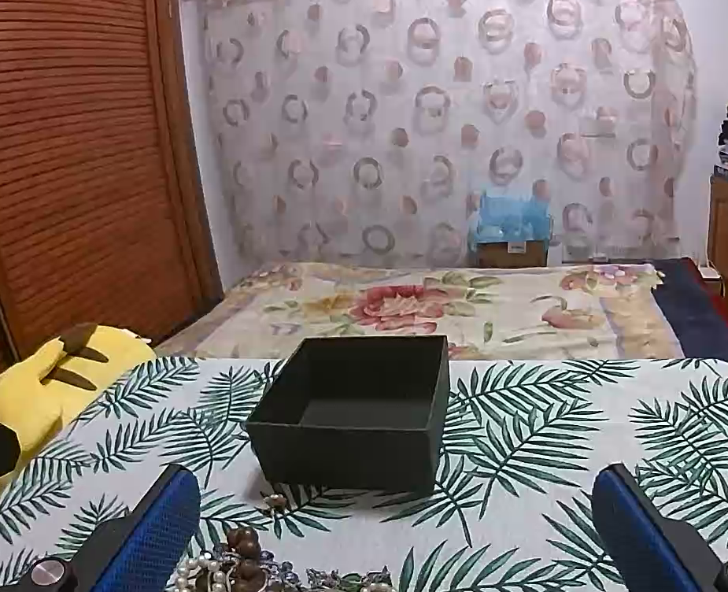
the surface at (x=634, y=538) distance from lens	3.0 in.
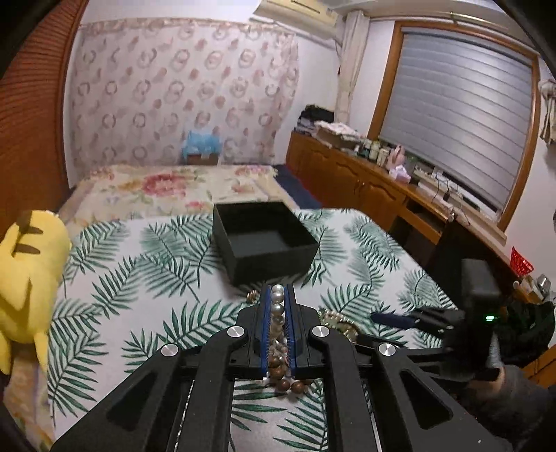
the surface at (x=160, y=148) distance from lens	67.1 in.
